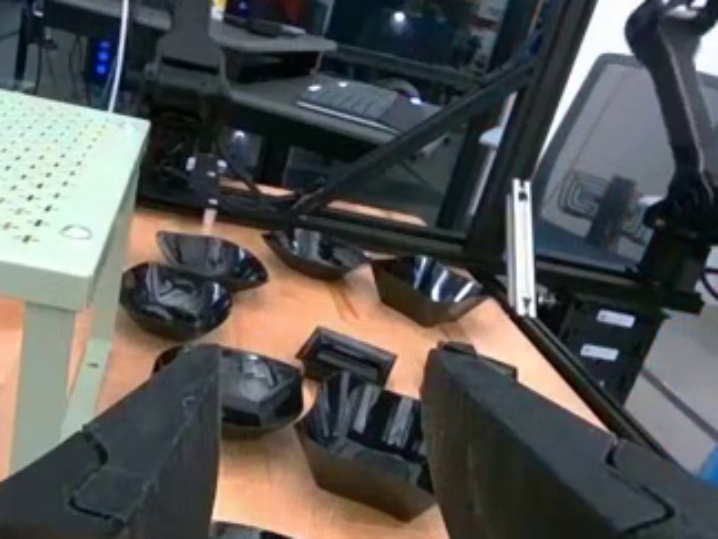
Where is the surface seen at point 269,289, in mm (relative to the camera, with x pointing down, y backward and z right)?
(17, -622, -79)

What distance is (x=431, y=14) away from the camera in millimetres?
2243

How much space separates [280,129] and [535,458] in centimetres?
96.6

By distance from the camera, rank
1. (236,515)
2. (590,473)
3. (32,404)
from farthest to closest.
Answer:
1. (236,515)
2. (32,404)
3. (590,473)

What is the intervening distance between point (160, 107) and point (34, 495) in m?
0.649

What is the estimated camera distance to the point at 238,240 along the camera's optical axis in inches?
28.32

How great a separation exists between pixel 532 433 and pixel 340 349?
0.426 metres

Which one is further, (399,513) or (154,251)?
(154,251)

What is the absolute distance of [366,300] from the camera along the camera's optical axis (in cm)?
66.9

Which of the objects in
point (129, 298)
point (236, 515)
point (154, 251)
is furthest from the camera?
point (154, 251)

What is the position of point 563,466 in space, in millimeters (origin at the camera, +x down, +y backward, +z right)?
(18, -72, 19)

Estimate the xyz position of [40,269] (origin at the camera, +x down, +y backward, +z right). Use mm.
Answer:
(0, -206, -97)

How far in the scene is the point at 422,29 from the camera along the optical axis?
225.0cm

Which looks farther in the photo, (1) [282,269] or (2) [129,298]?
(1) [282,269]

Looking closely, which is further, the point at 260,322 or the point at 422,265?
the point at 422,265

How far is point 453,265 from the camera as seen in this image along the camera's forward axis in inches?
32.09

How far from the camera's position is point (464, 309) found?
2.218 ft

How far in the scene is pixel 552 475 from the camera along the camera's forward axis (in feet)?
0.232

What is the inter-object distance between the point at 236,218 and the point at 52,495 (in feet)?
2.352

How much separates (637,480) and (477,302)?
631mm

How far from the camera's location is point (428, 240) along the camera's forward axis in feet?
2.654

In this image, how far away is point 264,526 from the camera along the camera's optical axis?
0.341 meters

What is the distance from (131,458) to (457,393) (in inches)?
1.65
